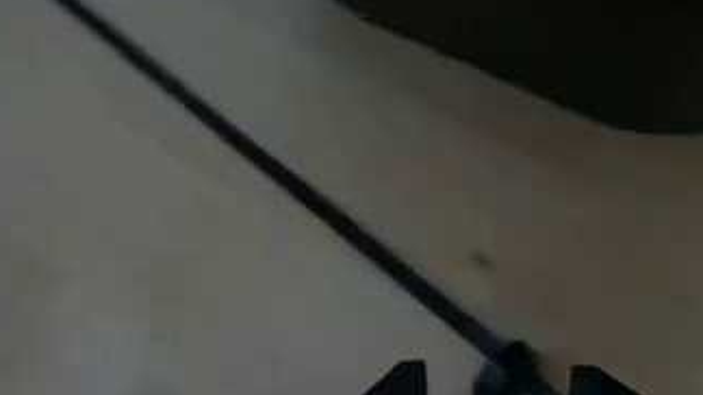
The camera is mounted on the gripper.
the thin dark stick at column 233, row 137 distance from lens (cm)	19.4
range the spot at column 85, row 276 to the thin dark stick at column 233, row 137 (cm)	5.4
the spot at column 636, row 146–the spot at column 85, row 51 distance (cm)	16.1
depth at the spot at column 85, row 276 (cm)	19.6
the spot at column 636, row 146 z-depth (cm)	15.9
